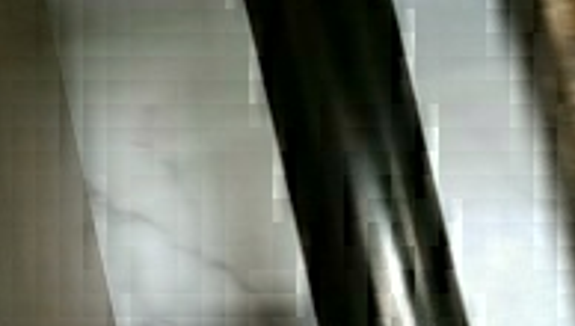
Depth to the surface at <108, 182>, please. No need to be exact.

21 cm.

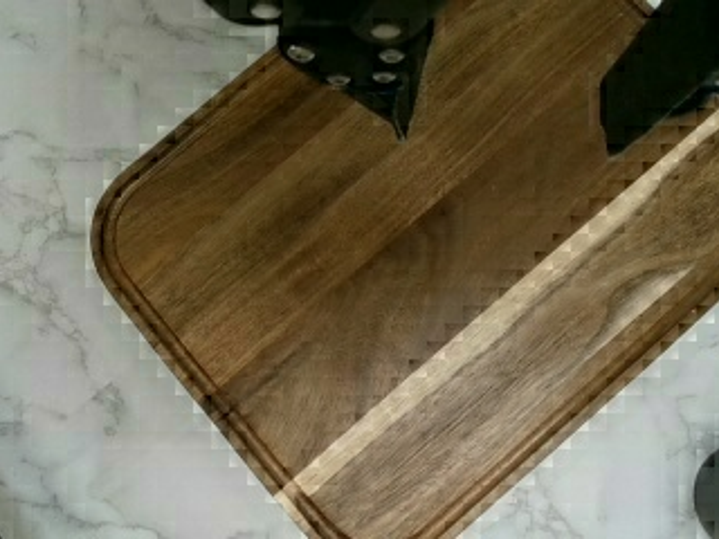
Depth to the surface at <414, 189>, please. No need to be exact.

45 cm.

